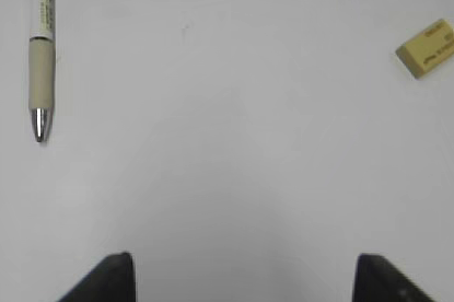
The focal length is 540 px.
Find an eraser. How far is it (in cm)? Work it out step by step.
Position in the image: (428, 48)
Edge pixels: (419, 33), (441, 64)
Size in the image = √((441 - 419)² + (64 - 33)²) = 38 px
True size ≈ 2.2 cm
Depth = focal length × true size / size in the image = 540 × 2.2 / 38 = 31.3 cm
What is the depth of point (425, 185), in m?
0.305
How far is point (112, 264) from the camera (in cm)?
11.0
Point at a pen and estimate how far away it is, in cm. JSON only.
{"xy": [39, 15], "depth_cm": 28.6}
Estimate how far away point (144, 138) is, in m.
0.286
